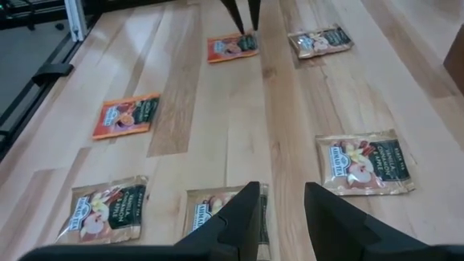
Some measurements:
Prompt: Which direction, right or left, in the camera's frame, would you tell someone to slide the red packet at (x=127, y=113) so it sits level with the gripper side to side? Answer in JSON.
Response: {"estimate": "right"}

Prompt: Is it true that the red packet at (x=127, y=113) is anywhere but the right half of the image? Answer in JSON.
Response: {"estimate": "yes"}

